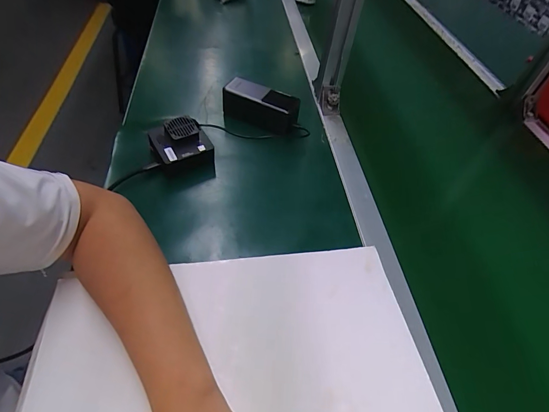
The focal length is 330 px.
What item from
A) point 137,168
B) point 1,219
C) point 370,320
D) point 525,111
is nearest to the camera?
point 1,219

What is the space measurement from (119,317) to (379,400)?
264mm

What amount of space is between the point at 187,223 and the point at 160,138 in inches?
5.33

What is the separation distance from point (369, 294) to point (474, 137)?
0.615 meters

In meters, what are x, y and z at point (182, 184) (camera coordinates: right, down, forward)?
(-0.135, -0.031, 0.493)

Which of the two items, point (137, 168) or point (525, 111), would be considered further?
point (525, 111)

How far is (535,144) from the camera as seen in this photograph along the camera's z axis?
74.4 cm

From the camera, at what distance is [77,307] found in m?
0.353

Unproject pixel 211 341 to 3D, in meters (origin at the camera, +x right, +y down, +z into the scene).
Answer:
(-0.066, 0.140, 0.348)

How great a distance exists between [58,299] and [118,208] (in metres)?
0.113

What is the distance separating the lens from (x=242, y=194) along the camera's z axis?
493 mm

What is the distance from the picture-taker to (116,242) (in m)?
0.338

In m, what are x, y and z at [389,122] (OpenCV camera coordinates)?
(0.284, -0.207, 0.829)

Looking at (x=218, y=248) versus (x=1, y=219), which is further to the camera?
(x=218, y=248)

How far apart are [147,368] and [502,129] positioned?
0.848 metres

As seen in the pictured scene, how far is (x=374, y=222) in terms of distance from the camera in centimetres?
45.8

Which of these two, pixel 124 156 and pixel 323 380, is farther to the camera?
pixel 124 156

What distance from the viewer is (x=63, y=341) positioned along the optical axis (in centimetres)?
33.8

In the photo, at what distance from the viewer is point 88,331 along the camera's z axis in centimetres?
34.5

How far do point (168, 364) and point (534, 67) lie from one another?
830mm

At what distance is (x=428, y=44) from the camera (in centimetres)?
87.5

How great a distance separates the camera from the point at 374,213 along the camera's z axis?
1.553ft

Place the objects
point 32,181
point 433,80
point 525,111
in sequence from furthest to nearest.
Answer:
point 433,80
point 525,111
point 32,181
